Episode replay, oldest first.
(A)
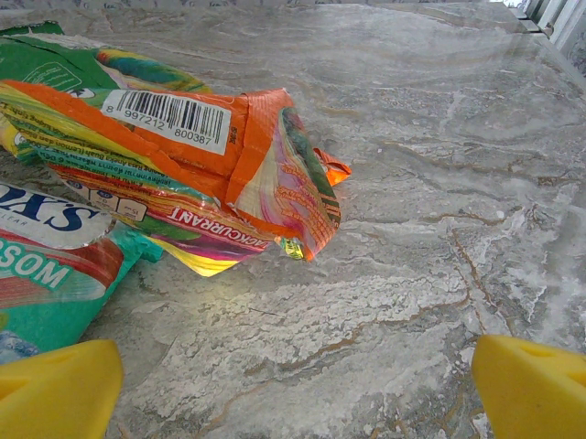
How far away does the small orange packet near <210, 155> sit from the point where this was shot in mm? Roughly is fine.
Depth: 109 mm.
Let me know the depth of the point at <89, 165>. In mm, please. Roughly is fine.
About 98 mm from the camera.
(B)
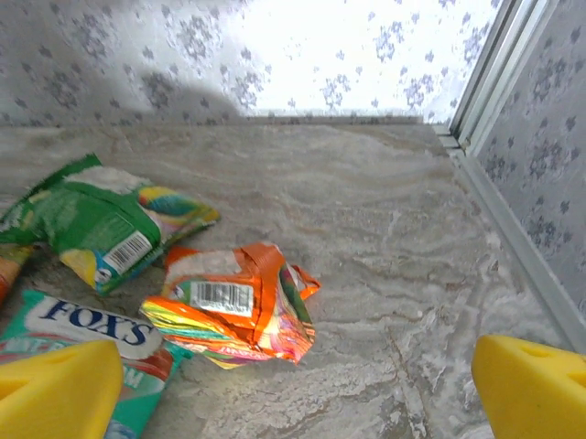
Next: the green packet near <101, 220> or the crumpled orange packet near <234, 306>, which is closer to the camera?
The nearer one is the crumpled orange packet.
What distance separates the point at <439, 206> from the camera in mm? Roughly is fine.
I'd say 382 mm.
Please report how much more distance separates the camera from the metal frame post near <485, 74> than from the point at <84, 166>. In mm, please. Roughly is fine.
Estimated 97 mm.
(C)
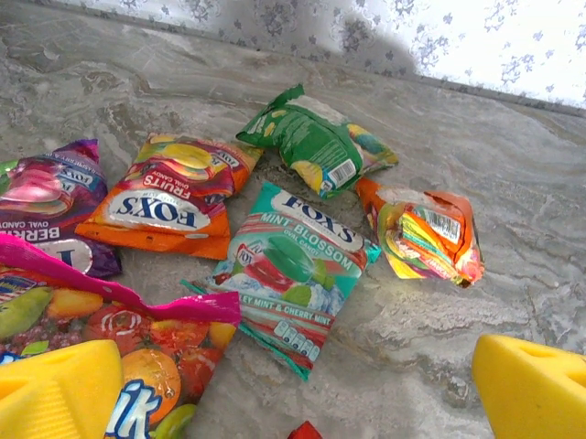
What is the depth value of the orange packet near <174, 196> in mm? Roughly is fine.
The camera is 333 mm from the orange packet near <174, 196>.
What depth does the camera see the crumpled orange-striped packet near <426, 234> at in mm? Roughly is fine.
Depth: 262 mm.
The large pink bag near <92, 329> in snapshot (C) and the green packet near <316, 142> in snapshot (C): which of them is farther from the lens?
The green packet is more distant.
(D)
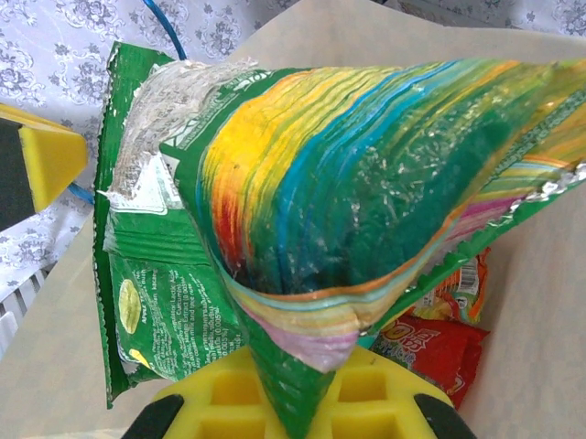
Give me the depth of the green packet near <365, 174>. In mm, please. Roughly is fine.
Depth: 58 mm.
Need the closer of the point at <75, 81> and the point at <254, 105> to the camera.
The point at <254, 105> sits closer.
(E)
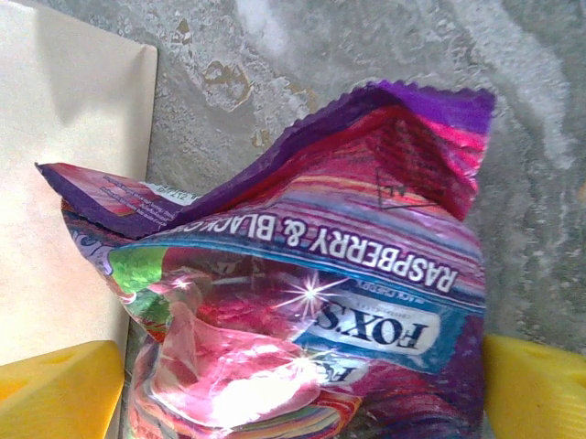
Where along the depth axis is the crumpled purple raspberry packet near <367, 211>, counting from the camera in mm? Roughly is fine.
Approximately 71 mm.
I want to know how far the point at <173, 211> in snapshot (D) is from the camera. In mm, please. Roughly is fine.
Looks like 94 mm.
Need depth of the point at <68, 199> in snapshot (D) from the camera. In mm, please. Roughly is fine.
The point at <68, 199> in snapshot (D) sits about 503 mm away.
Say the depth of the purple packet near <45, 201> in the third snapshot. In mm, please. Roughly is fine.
It's about 316 mm away.
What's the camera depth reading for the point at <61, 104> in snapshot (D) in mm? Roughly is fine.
421 mm.
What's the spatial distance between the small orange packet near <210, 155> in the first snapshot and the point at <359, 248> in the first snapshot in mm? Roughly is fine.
Just about 100 mm.
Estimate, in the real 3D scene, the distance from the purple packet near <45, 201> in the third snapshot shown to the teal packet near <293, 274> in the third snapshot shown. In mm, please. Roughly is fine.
approx 230 mm
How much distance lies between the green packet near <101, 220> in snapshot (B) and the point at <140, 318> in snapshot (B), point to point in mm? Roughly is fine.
About 84 mm apart.
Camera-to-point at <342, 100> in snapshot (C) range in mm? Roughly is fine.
Close to 481 mm.
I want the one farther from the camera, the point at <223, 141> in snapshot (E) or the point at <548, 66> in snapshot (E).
The farther one is the point at <223, 141> in snapshot (E).
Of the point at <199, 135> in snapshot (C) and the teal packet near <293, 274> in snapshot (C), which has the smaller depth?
The teal packet near <293, 274> in snapshot (C) is in front.
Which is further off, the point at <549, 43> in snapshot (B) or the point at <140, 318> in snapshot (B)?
The farther one is the point at <549, 43> in snapshot (B).
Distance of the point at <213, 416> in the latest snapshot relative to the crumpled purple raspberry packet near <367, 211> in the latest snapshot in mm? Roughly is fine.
Straight line: 61 mm.
